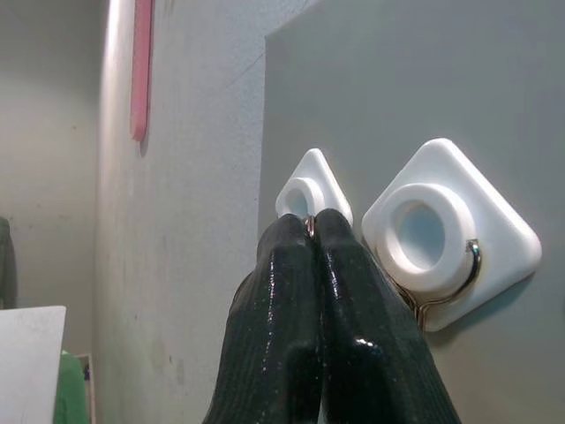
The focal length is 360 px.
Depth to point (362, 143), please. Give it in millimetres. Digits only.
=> 121
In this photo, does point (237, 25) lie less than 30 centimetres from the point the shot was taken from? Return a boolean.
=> True
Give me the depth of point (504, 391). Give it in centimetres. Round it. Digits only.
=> 8
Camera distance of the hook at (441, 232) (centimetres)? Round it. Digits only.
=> 9
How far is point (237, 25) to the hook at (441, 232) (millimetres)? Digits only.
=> 192
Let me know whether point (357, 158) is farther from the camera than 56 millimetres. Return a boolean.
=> True
